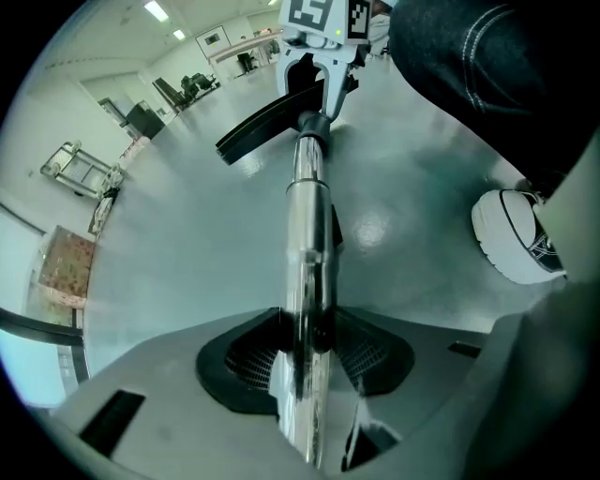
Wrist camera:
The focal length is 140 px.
point x=413, y=248 further than 200 millimetres from cam
no

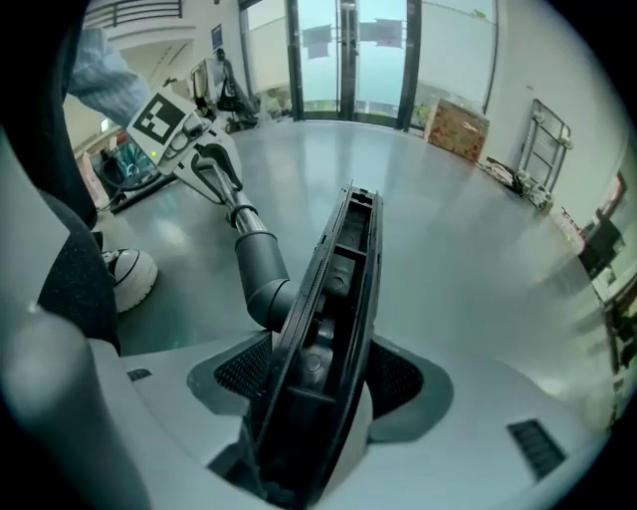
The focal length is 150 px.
point x=430, y=313 further than 220 millimetres from cam
no

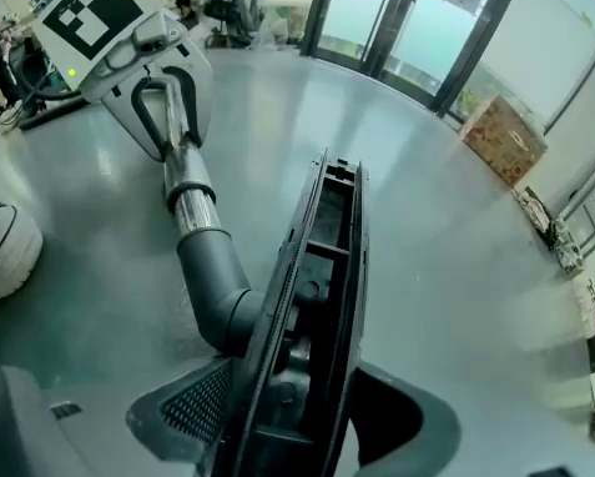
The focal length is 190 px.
point x=368, y=141 further than 600 millimetres from cam
no

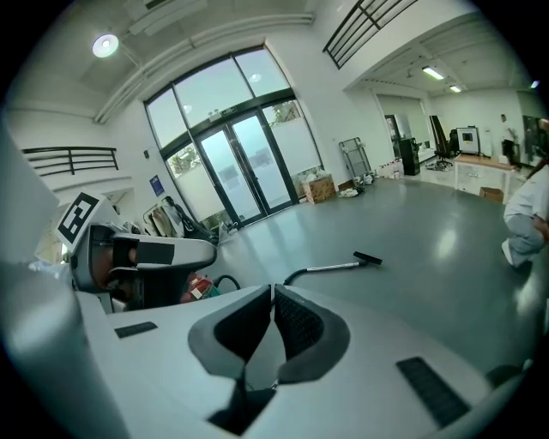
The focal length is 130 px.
point x=304, y=228 further than 2700 millimetres from cam
no

